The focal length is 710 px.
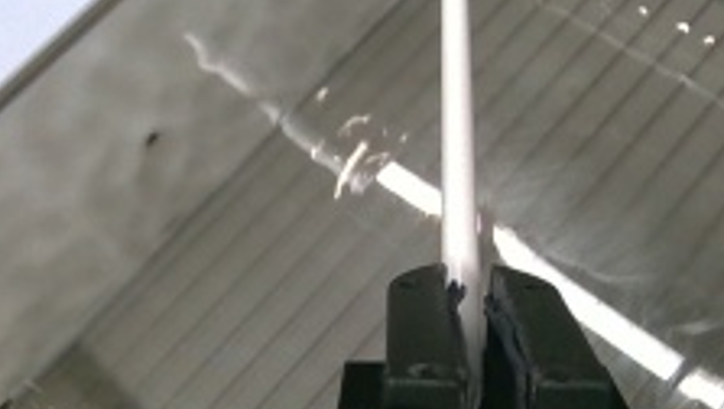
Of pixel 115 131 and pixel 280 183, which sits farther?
pixel 280 183

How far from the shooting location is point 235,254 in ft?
0.687

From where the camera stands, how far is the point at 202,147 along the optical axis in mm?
207

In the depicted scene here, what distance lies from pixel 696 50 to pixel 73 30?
167 millimetres

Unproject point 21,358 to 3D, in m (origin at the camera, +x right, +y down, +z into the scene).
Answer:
(-0.095, 0.043, 0.198)

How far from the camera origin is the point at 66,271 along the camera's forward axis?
0.194 metres

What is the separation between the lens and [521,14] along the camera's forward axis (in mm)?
224

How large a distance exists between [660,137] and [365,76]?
90 mm

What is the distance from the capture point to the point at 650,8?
216 mm

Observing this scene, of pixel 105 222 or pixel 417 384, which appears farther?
pixel 105 222

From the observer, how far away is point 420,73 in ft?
0.729

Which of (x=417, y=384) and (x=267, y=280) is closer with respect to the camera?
(x=417, y=384)

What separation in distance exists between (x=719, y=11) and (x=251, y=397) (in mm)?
177

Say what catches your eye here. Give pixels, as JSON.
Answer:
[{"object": "white straw", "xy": [449, 124]}]

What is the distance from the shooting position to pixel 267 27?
20.1 centimetres

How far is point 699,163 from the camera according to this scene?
192 millimetres

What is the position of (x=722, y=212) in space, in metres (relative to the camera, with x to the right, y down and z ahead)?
(0.096, 0.002, 0.184)

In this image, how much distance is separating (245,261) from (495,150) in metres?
0.080
